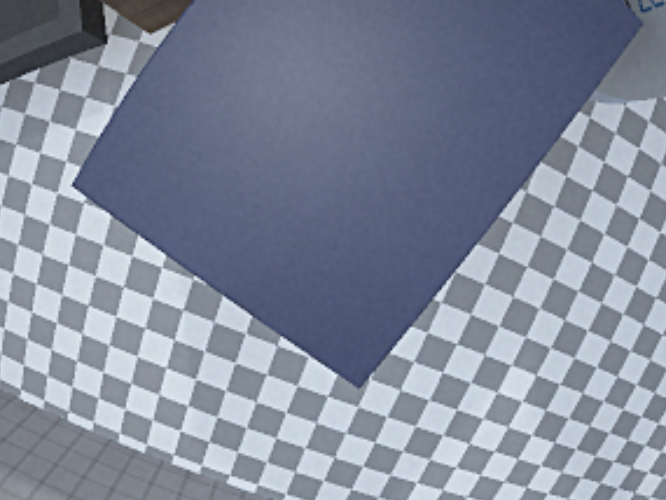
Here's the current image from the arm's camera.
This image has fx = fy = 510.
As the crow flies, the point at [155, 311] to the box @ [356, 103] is 4.8 in.
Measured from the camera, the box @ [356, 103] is 3.7 in away.
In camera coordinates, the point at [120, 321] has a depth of 7.1 in.
